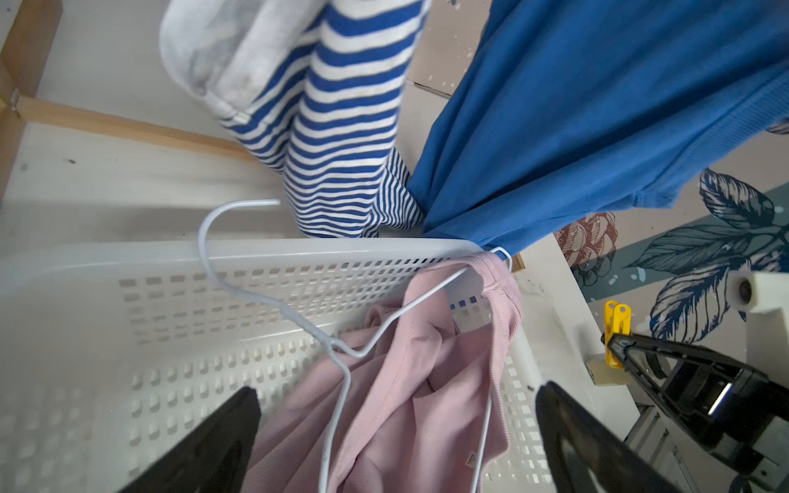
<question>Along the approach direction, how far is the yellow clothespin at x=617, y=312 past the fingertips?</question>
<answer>roughly 14.5 centimetres</answer>
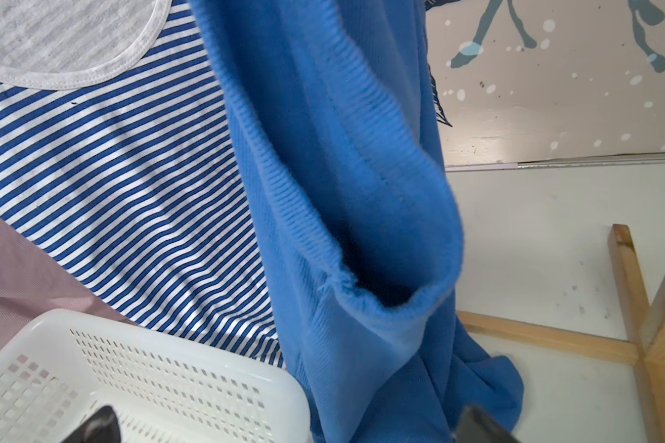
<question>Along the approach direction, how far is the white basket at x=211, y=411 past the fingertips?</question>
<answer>roughly 14.7 centimetres</answer>
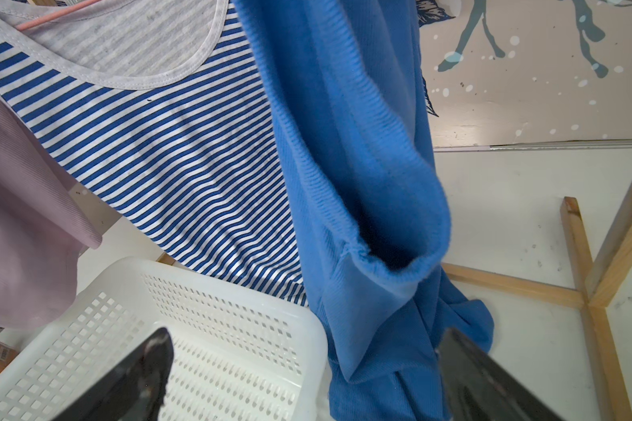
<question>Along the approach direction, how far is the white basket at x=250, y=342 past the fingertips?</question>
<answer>roughly 14.5 centimetres</answer>
